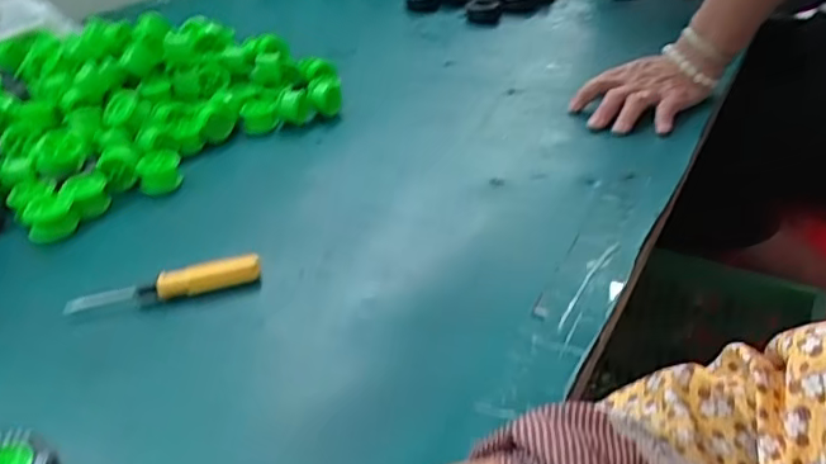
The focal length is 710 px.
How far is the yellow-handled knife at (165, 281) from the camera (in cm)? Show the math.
Edge pixels: (63, 310), (260, 264)
Actual size parallel to the image plane ≈ 13.7 cm
Apparent size = sqrt((260 - 63)^2 + (310 - 264)^2) = 202 px
Distance = focal length * actual size / apparent size = 710 * 13.7 / 202 = 48.2 cm
